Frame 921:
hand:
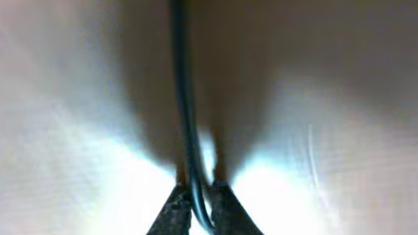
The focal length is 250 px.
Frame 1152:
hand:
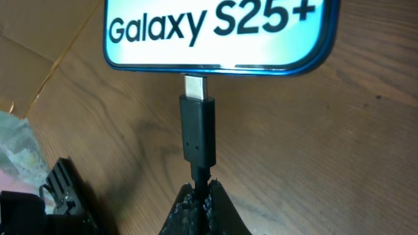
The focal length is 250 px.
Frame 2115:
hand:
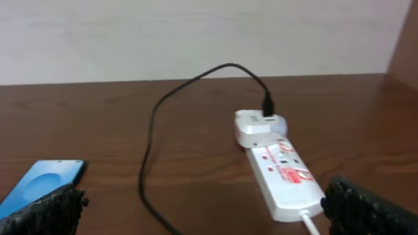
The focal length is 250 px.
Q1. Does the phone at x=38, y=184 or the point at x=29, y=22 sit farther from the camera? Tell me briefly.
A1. My answer is the point at x=29, y=22.

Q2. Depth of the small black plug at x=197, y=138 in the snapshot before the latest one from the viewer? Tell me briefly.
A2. Around 8.8 centimetres.

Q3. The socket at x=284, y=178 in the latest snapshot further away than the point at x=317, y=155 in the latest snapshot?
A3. No

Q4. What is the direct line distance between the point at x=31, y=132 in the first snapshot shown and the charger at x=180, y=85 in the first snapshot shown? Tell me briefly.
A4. 6.1 centimetres

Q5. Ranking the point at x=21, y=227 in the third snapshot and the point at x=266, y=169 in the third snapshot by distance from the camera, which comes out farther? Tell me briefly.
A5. Probably the point at x=266, y=169 in the third snapshot.

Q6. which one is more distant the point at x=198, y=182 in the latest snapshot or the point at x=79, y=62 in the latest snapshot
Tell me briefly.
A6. The point at x=79, y=62 in the latest snapshot is farther.

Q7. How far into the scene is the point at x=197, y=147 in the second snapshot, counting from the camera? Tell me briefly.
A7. 8.8 centimetres, roughly.

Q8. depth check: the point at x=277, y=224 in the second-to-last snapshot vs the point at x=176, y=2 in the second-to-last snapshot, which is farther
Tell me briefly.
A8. The point at x=277, y=224 in the second-to-last snapshot, it's more distant.

